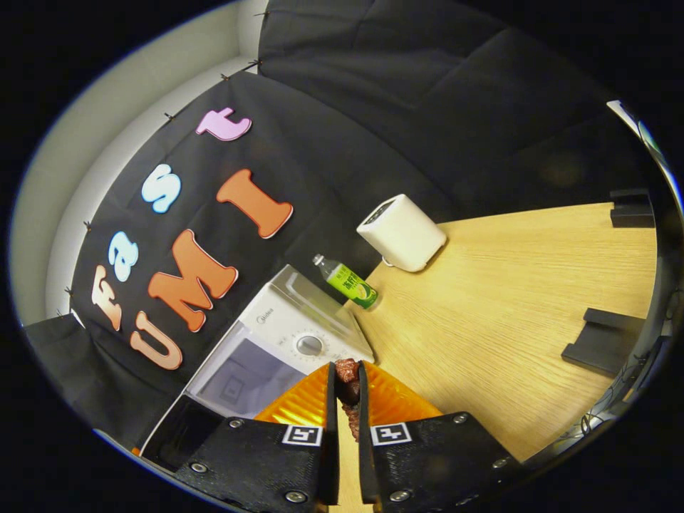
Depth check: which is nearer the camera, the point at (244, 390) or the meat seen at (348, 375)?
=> meat seen at (348, 375)
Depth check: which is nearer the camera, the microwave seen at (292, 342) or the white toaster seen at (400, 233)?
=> microwave
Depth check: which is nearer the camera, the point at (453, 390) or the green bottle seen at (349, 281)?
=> point at (453, 390)
